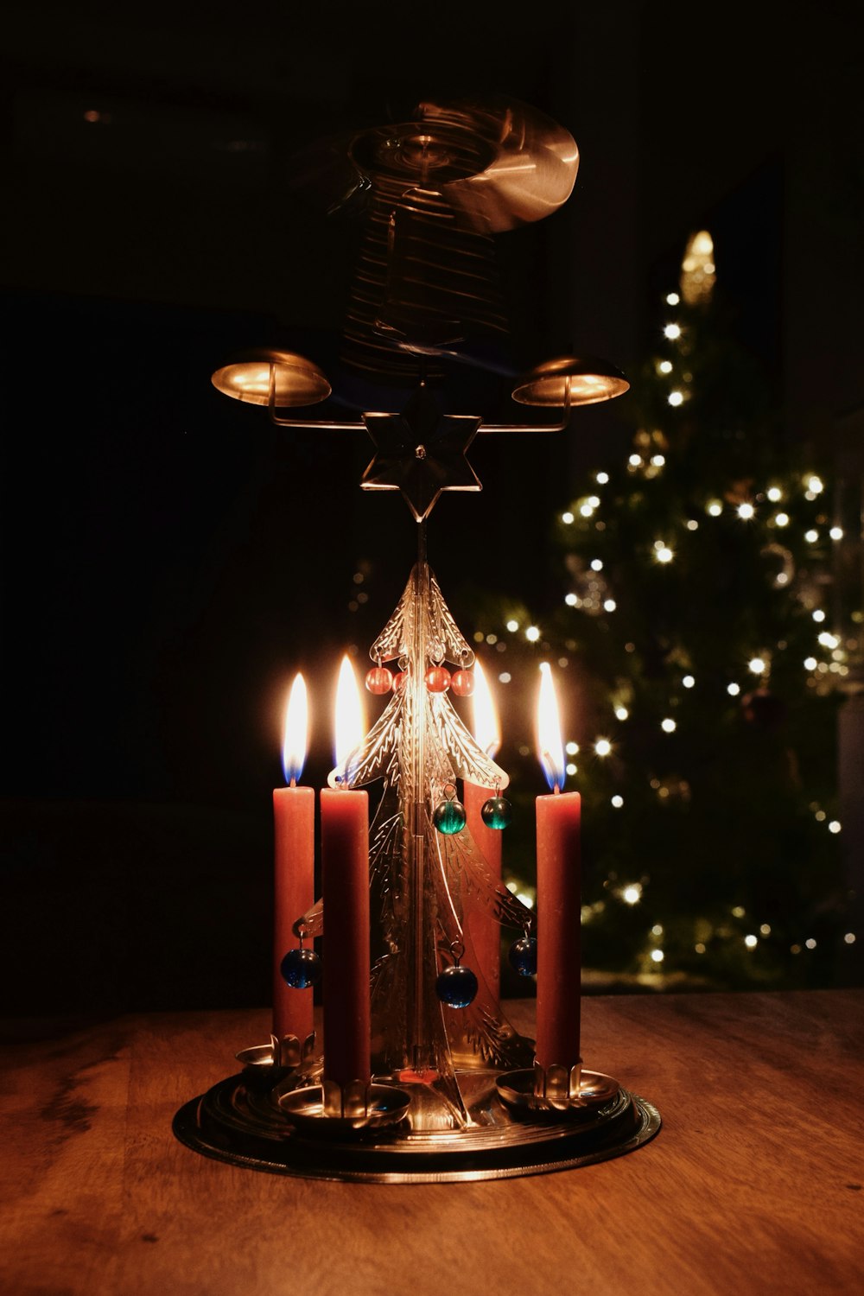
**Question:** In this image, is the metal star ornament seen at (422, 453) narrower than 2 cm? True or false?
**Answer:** False.

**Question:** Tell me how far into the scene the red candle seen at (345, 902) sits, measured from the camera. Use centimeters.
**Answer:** Depth: 47.3 cm.

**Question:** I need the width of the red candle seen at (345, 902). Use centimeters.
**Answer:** It's about 1.2 cm across.

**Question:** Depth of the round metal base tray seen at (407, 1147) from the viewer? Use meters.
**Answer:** The depth is 0.465 m.

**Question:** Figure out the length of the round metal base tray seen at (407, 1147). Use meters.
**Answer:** close to 0.129 m

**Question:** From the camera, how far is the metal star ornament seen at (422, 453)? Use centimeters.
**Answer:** Maybe 53.1 cm.

